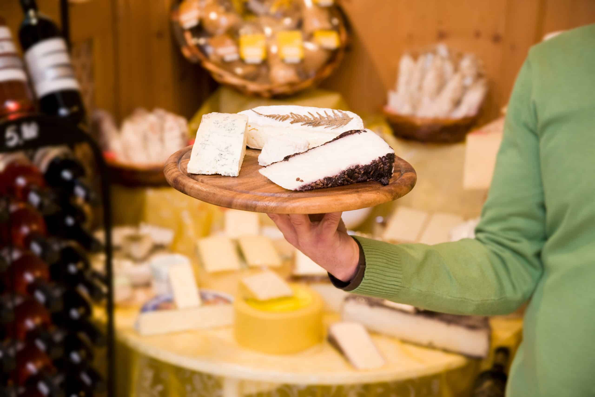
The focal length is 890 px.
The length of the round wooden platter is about eleven inches.
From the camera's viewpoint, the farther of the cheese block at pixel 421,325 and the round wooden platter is the cheese block.
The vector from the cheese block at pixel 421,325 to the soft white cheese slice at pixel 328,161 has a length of thirty-six inches.
